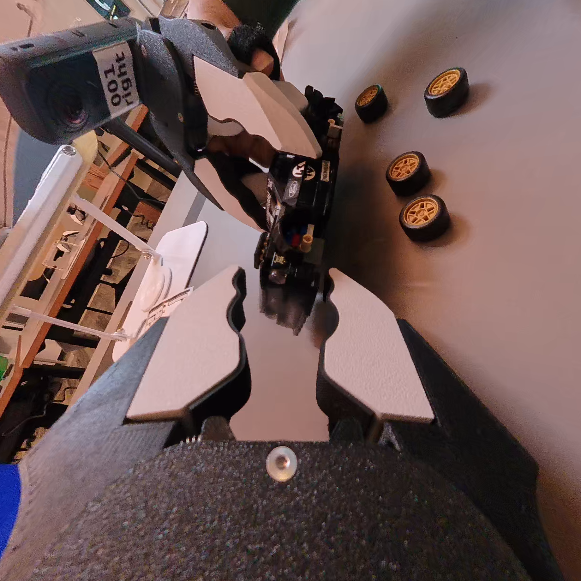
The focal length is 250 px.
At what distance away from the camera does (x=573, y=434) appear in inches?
3.61

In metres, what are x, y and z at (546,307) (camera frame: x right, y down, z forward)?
(0.107, 0.007, 0.108)

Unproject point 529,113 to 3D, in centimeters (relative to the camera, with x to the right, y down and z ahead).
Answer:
(13.0, -9.6, 13.9)

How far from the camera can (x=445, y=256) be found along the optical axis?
14.1cm

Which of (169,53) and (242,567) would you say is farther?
(169,53)

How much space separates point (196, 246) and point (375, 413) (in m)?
0.338

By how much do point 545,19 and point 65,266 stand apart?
1863mm

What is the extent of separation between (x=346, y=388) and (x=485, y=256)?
0.111m

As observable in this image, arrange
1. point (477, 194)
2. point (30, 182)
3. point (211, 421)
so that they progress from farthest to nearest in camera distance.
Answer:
1. point (30, 182)
2. point (477, 194)
3. point (211, 421)

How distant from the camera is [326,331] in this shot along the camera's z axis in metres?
0.173

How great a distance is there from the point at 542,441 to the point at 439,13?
12.30 inches

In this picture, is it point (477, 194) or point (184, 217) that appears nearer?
point (477, 194)

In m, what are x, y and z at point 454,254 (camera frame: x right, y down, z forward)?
(0.088, -0.019, 0.138)

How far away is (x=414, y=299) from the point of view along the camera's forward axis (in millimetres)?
143

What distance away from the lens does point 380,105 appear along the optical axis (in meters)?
0.207

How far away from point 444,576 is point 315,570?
0.019 m

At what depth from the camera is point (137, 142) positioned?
520 millimetres

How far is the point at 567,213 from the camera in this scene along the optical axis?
0.114m

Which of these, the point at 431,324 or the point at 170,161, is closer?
the point at 431,324

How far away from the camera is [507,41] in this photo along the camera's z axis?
0.534 feet

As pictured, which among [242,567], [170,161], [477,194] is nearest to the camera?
[242,567]

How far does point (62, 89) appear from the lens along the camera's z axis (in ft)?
0.461

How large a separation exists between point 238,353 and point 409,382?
0.161 feet
